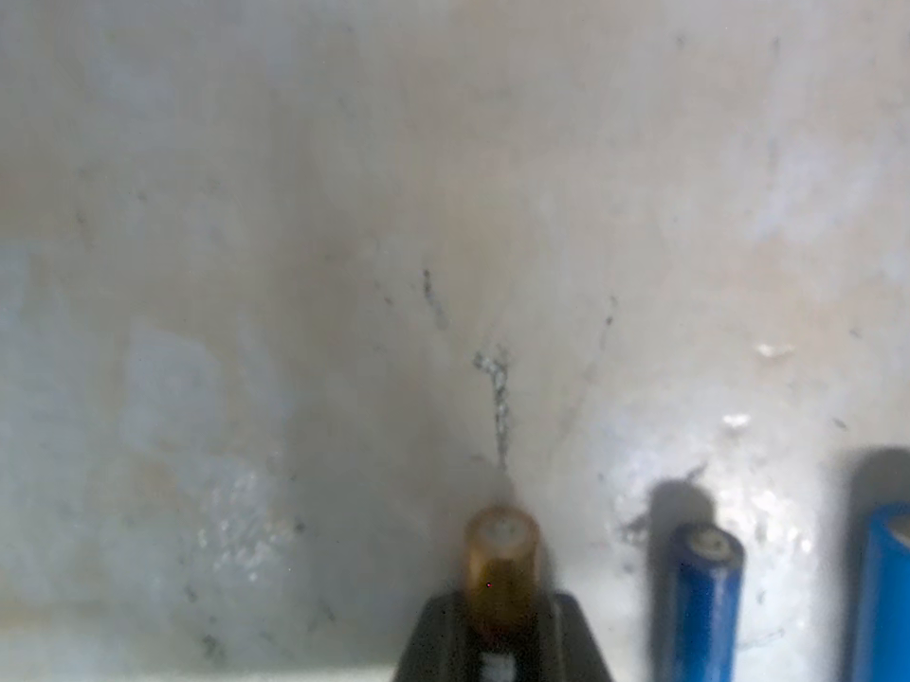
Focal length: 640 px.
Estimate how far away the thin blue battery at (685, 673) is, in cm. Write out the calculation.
True size ≈ 1.0 cm
Opposite edges: (658, 671), (732, 678)
Apparent size = √((732 - 658)² + (678 - 671)²) = 74 px
Distance = focal length · true size / apparent size = 640 · 1.0 / 74 = 8.6 cm
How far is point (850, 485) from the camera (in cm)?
9.5
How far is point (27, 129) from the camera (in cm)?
7.7
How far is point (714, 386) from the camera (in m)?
0.090
